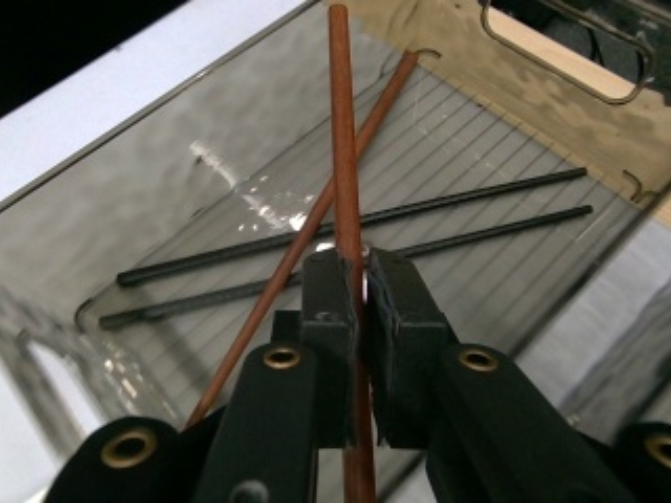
Operator: Need the farther of pixel (97, 336) and pixel (269, 162) from the camera.
a: pixel (97, 336)
b: pixel (269, 162)
Robot: b
Operator: What's the depth of pixel (271, 248) in this frame?
a: 222 millimeters
b: 129 millimeters
Robot: a
Operator: Work out how far pixel (391, 51) is from the camera's viewpoint.
a: 267 millimeters
b: 574 millimeters
c: 58 millimeters
d: 124 millimeters
Robot: a
Operator: What is the distance between the camera and pixel (89, 229)?
a: 190 millimeters
b: 335 millimeters
c: 108 millimeters
Robot: a
Operator: Please give distance of pixel (271, 248) from pixel (502, 313).
a: 15 millimeters
b: 110 millimeters
c: 30 millimeters
d: 57 millimeters
Robot: b
Operator: whats closer to the camera pixel (502, 313) or pixel (72, 359)
a: pixel (72, 359)
b: pixel (502, 313)
Robot: a
Operator: how far pixel (97, 336) from pixel (269, 162)
a: 31 millimeters
b: 248 millimeters
c: 124 millimeters
d: 62 millimeters
Robot: c
